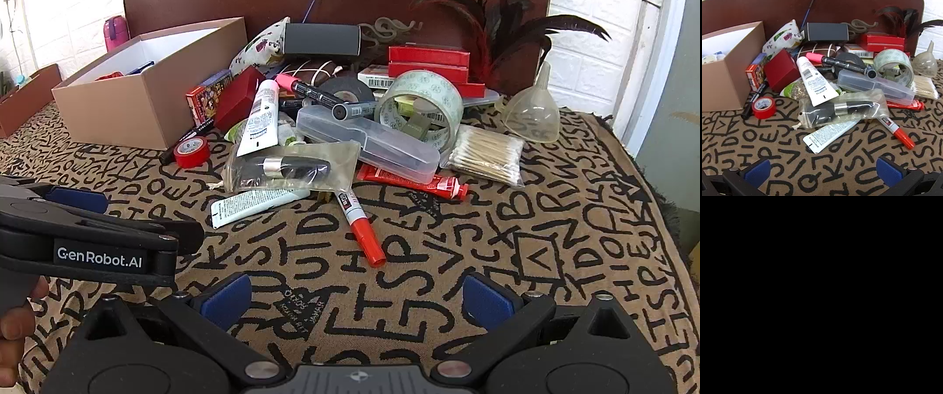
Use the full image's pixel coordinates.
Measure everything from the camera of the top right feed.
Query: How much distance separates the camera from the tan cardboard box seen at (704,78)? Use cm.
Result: 26.9
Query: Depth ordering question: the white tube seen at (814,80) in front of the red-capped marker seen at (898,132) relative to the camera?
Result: no
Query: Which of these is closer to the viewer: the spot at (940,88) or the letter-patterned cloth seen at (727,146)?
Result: letter-patterned cloth seen at (727,146)
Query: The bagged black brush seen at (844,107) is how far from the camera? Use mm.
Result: 282
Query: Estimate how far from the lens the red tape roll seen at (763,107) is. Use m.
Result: 0.313
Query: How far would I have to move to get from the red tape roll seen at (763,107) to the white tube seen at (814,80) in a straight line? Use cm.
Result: 11.1
